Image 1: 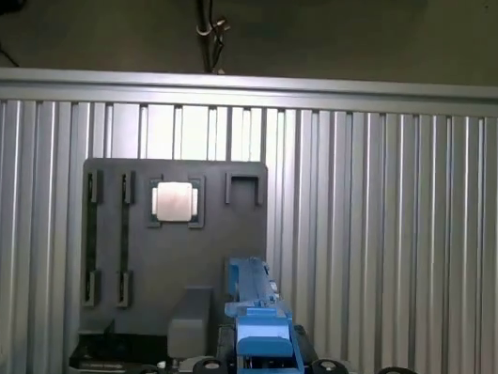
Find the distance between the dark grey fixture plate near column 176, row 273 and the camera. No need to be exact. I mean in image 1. approximately 403 millimeters
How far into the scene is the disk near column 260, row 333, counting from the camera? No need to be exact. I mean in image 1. approximately 109 millimeters
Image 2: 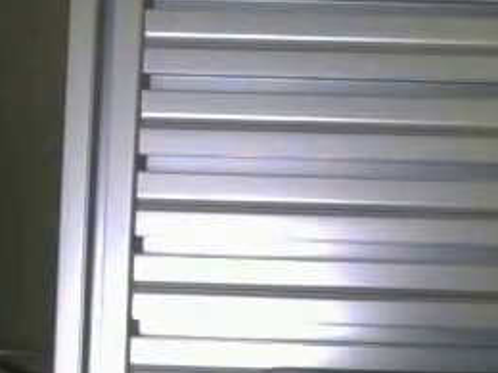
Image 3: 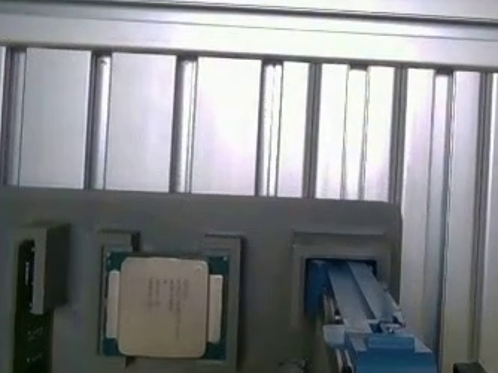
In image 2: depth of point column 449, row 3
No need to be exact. approximately 368 millimeters
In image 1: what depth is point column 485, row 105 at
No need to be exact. approximately 456 millimeters
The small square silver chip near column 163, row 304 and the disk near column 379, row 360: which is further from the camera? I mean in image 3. the small square silver chip
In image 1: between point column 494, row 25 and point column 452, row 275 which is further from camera point column 494, row 25
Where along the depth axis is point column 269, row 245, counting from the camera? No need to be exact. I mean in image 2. approximately 362 millimeters
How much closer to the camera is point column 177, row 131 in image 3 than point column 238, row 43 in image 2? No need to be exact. 103 millimeters
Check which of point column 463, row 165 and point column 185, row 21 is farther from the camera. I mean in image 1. point column 185, row 21
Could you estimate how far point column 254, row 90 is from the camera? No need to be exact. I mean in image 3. approximately 271 millimeters
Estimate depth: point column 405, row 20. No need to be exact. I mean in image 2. approximately 370 millimeters
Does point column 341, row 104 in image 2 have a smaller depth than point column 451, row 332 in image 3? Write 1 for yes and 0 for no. 0
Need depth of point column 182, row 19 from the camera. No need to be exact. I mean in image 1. approximately 1265 millimeters
